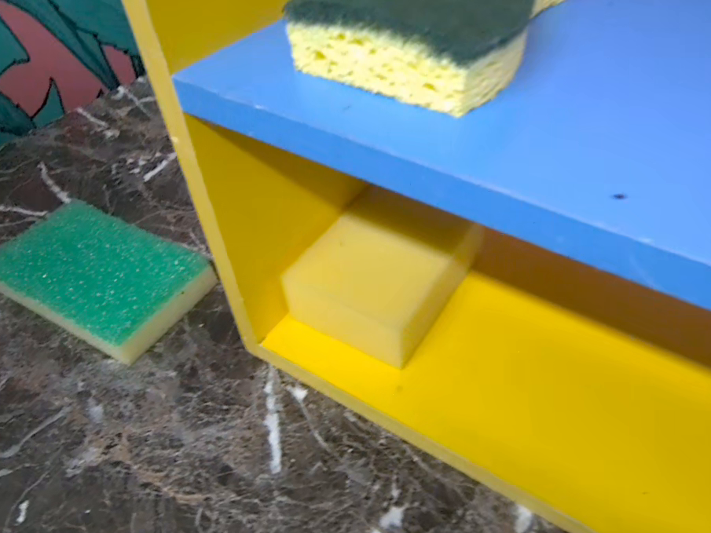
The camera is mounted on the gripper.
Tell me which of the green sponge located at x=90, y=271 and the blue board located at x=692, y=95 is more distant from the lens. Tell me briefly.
The green sponge, it's more distant.
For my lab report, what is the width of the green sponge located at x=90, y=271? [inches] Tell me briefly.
Roughly 2.9 inches.
